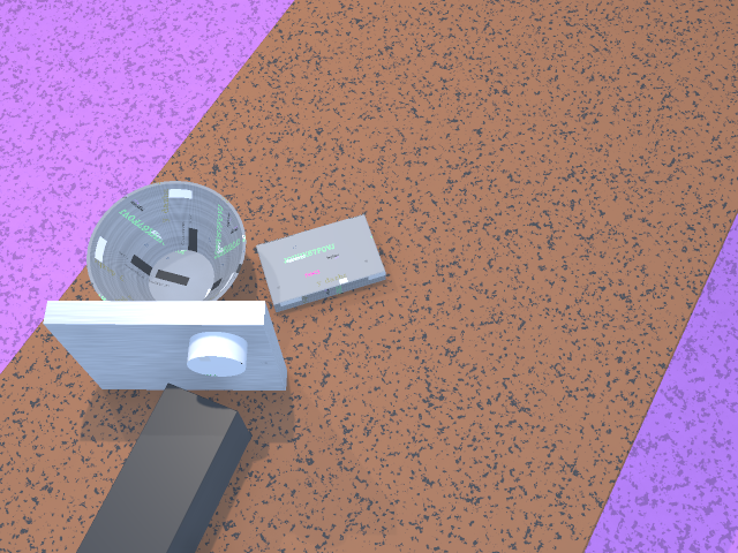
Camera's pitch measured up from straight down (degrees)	26
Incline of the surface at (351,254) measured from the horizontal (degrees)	0
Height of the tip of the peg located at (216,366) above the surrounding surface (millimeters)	22
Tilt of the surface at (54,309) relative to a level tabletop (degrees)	0
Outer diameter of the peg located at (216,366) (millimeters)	50
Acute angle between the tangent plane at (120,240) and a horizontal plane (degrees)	59
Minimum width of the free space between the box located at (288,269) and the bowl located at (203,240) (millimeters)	32
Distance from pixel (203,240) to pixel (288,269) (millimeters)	99
